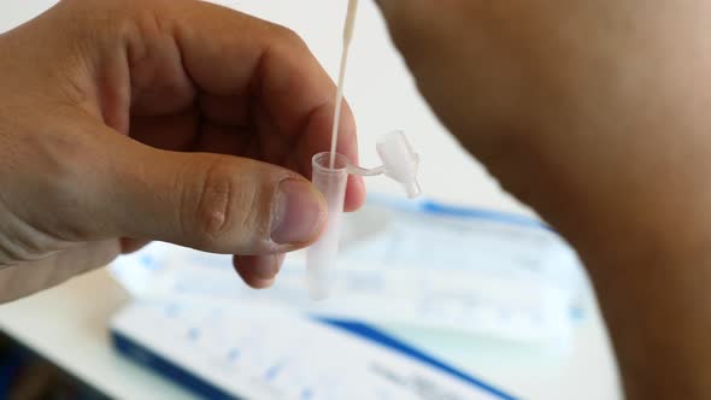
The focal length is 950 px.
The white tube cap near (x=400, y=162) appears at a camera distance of twenty-eight centimetres.
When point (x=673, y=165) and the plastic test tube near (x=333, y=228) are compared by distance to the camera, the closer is point (x=673, y=165).
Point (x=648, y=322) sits twenty-two centimetres from the camera.
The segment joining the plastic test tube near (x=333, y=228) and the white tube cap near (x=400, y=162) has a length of four centimetres.
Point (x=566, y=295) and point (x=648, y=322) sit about twenty-three centimetres from each other.
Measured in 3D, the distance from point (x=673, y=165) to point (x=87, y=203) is sixteen centimetres.
